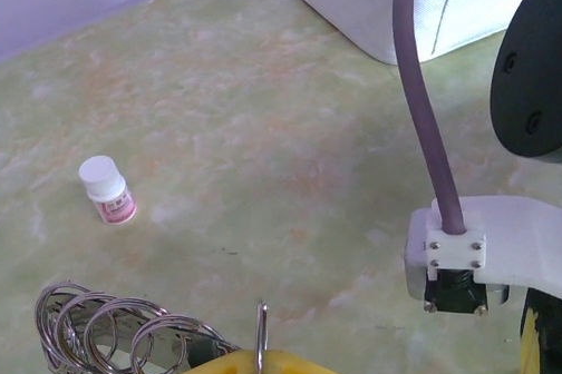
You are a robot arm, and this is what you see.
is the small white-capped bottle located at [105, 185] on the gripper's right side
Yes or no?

no

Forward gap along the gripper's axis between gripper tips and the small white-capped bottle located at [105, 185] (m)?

0.20m

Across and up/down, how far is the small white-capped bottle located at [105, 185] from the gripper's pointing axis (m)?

left by 0.11m; down by 0.06m

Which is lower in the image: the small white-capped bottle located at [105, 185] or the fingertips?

the fingertips

